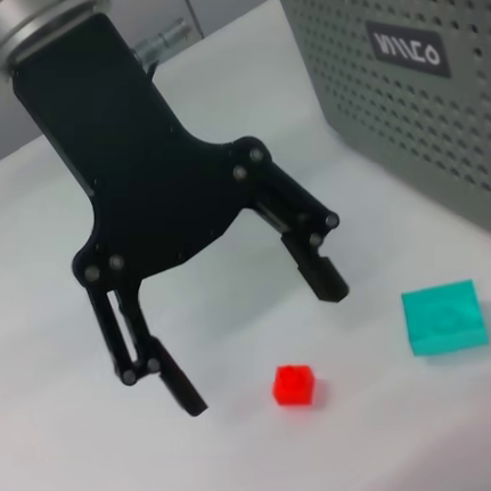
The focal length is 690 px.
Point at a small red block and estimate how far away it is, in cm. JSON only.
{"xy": [294, 383], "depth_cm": 31.8}
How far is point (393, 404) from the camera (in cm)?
29.7
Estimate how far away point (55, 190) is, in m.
0.606
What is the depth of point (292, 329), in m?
0.356
